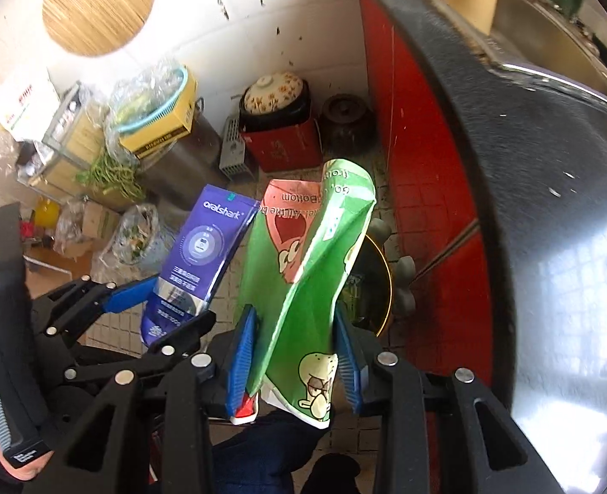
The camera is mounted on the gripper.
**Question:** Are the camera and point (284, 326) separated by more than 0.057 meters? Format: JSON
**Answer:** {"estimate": true}

